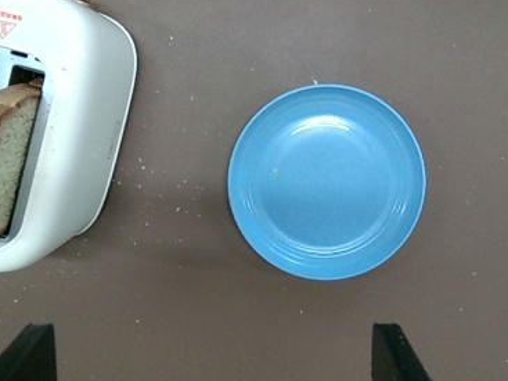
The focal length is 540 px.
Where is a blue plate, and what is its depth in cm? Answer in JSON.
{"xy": [325, 182], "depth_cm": 55.1}
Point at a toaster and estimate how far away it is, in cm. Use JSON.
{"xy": [13, 32], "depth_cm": 39.1}
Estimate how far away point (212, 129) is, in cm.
55.6
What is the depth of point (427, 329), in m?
0.57
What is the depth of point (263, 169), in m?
0.55
